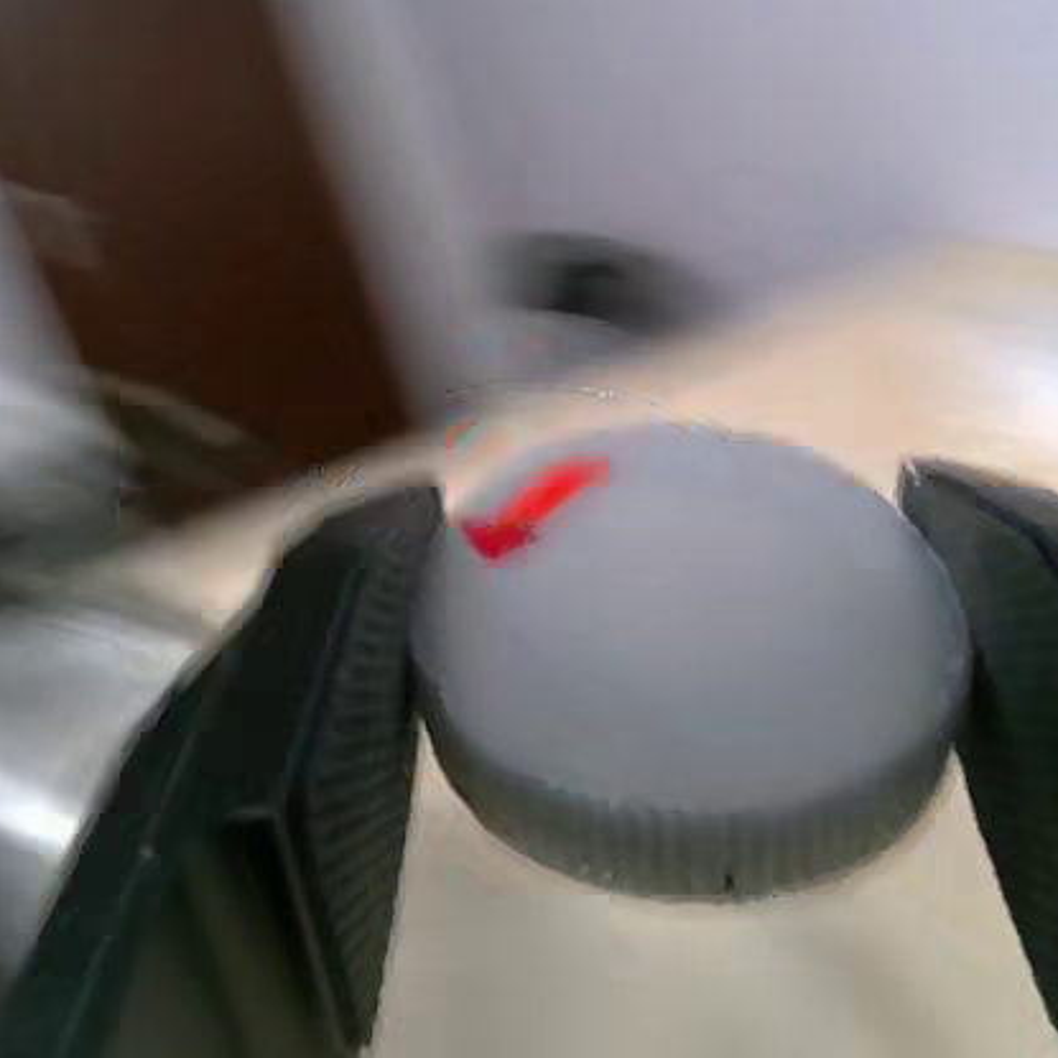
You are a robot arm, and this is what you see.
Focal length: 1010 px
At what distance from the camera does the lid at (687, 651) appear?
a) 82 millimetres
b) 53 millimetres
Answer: a)
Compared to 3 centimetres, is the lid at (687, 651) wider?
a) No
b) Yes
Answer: b)
